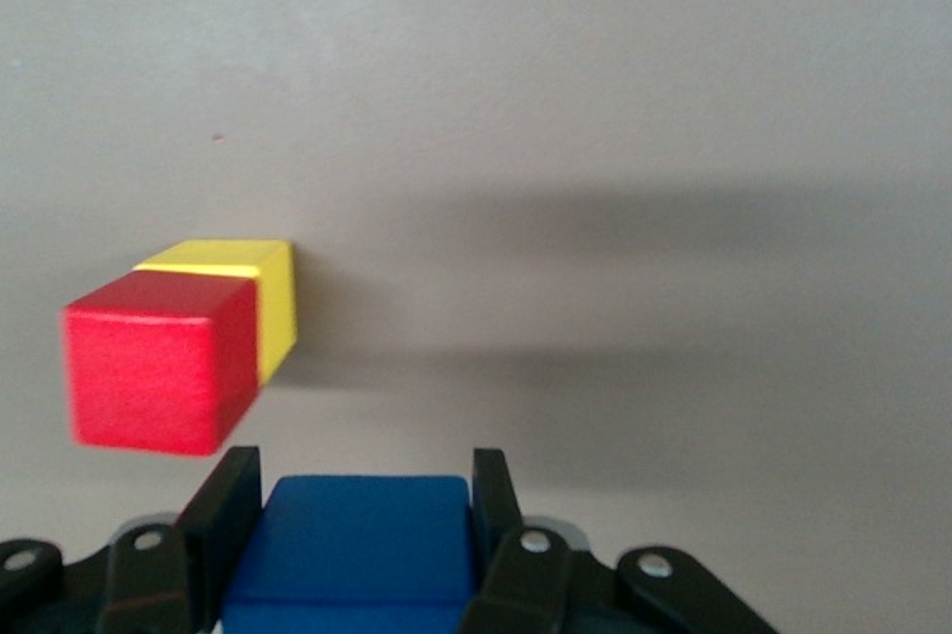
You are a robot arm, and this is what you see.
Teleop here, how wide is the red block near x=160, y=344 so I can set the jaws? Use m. 0.062 m.
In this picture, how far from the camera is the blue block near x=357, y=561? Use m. 0.129 m.
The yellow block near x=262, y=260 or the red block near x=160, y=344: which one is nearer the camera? The red block.
